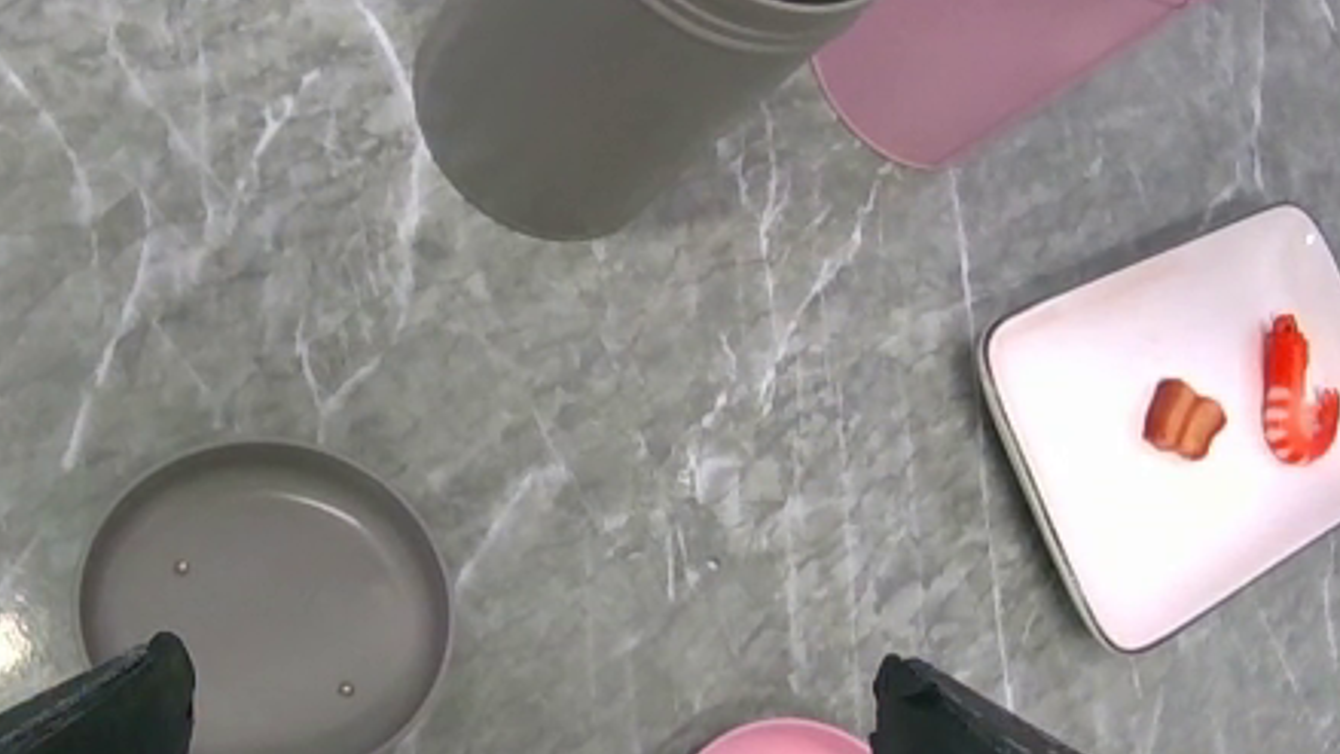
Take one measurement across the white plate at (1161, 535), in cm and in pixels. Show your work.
True size ≈ 15.1 cm
Edges: (1132, 266), (1264, 568)
Apparent size = √((1264 - 1132)² + (568 - 266)²) = 330 px
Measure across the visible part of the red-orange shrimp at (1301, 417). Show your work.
True size ≈ 6.3 cm
Edges: (1301, 334), (1301, 462)
Apparent size = 462 - 334 = 128 px
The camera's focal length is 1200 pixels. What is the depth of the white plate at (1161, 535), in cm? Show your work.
Distance = focal length × true size / apparent size = 1200 × 15.1 / 330 = 54.9 cm
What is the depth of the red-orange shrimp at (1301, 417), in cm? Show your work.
Distance = focal length × true size / apparent size = 1200 × 6.3 / 128 = 59.1 cm
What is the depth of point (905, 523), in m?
0.499
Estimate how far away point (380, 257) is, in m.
0.425
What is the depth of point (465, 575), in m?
0.418
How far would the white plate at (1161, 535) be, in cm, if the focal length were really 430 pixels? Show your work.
Distance = focal length × true size / apparent size = 430 × 15.1 / 330 = 19.7 cm
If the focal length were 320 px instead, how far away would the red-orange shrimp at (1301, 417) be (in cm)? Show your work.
Distance = focal length × true size / apparent size = 320 × 6.3 / 128 = 15.8 cm
